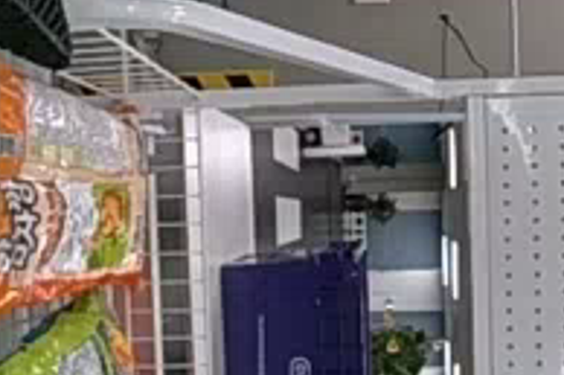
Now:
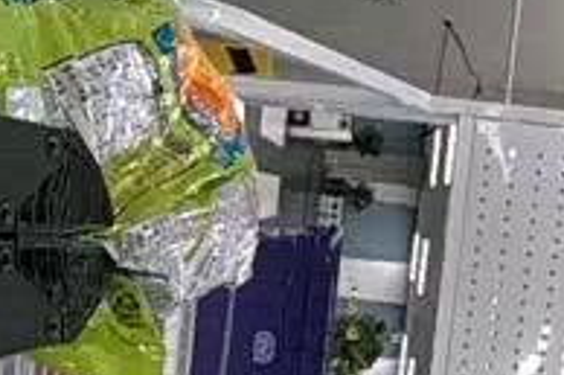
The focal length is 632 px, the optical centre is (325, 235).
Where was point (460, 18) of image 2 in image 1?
[456, 11]
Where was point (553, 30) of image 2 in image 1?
[554, 9]
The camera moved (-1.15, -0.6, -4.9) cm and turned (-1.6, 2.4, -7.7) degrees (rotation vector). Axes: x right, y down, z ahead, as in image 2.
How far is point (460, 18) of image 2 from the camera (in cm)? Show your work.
Match in image 1: (456, 11)
Lens distortion: small
Corrected for the turn = (456, 11) rotated by (1.6, -2.4, 7.7) degrees = (460, 11)
Shift in y = 11 - 18 = -7 px, too small to triangulate
Estimated depth ~ 224.8 cm
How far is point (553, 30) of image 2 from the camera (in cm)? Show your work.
Match in image 1: (554, 9)
Lens distortion: small
Corrected for the turn = (554, 9) rotated by (1.6, -2.4, 7.7) degrees = (556, 23)
Shift in y = 23 - 30 = -7 px, too small to triangulate
Estimated depth ~ 222.6 cm
